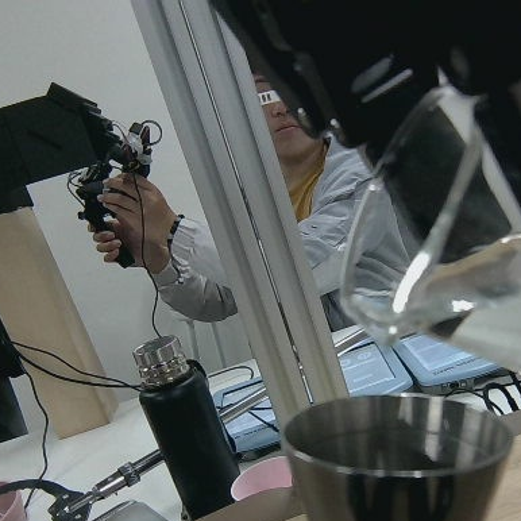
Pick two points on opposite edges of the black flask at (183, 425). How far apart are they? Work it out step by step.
Real size ≈ 6.7 cm
Endpoints: (156, 437), (217, 411)
Apparent size = sqrt((217 - 156)^2 + (437 - 411)^2) = 66 px
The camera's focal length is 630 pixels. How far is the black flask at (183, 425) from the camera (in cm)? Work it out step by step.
Depth = focal length * real size / apparent size = 630 * 6.7 / 66 = 64.0 cm
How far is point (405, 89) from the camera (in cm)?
16.3
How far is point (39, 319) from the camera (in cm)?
105.1
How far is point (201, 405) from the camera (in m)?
0.660
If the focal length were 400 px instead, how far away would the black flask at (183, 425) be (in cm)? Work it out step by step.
Depth = focal length * real size / apparent size = 400 * 6.7 / 66 = 40.6 cm
